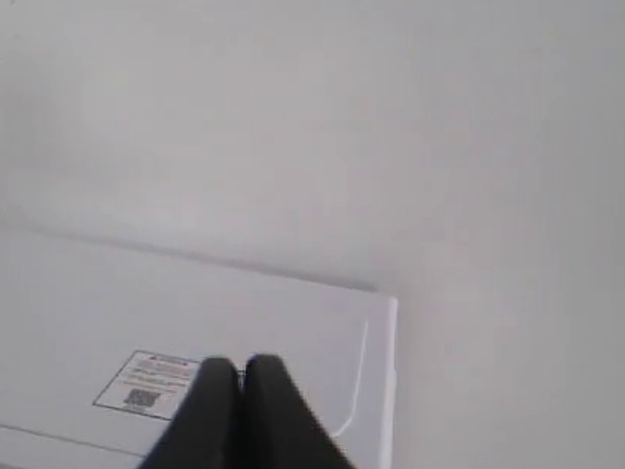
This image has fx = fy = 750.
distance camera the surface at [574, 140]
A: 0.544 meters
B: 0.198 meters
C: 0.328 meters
A
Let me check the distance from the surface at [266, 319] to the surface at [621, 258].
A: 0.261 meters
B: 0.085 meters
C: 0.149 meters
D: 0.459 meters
A
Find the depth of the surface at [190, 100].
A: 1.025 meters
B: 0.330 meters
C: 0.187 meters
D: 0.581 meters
D
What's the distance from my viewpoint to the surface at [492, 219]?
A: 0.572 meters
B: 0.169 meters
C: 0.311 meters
A
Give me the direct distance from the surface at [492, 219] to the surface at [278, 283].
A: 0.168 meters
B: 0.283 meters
A
